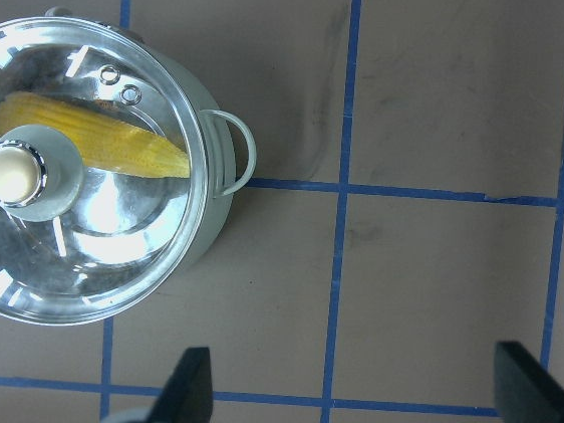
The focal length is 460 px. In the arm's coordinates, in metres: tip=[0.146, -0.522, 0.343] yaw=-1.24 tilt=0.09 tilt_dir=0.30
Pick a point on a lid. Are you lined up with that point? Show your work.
Lid: pixel (92, 243)
Spot straight below the gripper: (326, 233)
Gap right in the image: about -0.219 m
Gap up in the image: about 0.003 m
Image right, in the arm's axes = (cos(yaw), sin(yaw)) = (cos(-1.24), sin(-1.24)) = (0.325, -0.946)
Image up, in the arm's axes = (-sin(yaw), cos(yaw)) = (0.946, 0.325)
Move = gap right * image right + gap up * image up = -0.219 * (0.325, -0.946) + 0.003 * (0.946, 0.325) = (-0.068, 0.208) m
Target = tip + move = (0.146, -0.522) + (-0.068, 0.208) = (0.078, -0.314) m
Length of the move = sqrt((-0.068)^2 + 0.208^2) = 0.219 m
Lined up (within 0.02 m)? 0.219 >= 0.02, so no
